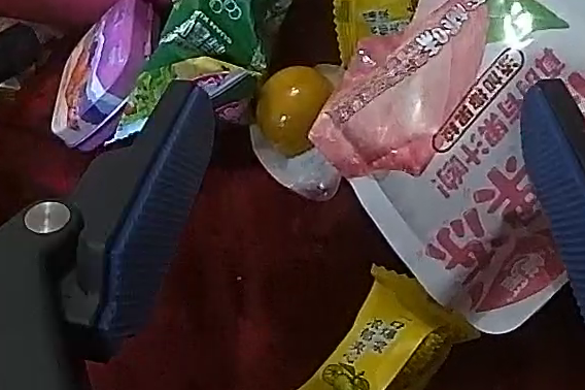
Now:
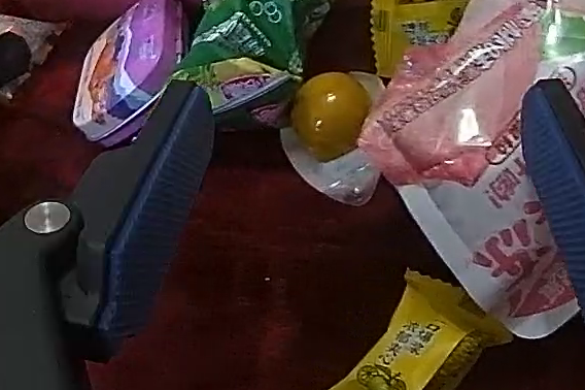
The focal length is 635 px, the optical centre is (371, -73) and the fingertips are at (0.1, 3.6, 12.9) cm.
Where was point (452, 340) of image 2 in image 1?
[417, 337]
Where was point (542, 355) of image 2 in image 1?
[519, 353]
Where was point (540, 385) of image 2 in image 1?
[516, 383]
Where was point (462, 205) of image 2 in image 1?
[412, 196]
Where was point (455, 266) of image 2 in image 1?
[408, 259]
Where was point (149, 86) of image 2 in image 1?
[119, 89]
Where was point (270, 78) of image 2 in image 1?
[228, 76]
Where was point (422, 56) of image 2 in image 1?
[376, 45]
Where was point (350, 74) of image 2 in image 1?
[316, 67]
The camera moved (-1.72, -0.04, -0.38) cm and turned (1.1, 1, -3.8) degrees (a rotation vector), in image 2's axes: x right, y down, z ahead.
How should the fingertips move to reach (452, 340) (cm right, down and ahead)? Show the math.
In image 1: (417, 337)
Lens distortion: too large to triangulate
Depth: about 12.5 cm
Right of the camera: about 1.9 cm
Down from the camera: about 9.7 cm
Offset = (right, down, depth) - fingertips = (1.9, 9.7, 12.5) - (0.1, 3.6, 12.9) = (1.8, 6.1, -0.4) cm
Between the fingers? no
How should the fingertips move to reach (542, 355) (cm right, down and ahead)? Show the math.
In image 1: (519, 353)
Lens distortion: too large to triangulate
Depth: about 12.1 cm
Right of the camera: about 4.0 cm
Down from the camera: about 10.1 cm
Offset = (right, down, depth) - fingertips = (4.0, 10.1, 12.1) - (0.1, 3.6, 12.9) = (3.9, 6.5, -0.8) cm
Between the fingers? no
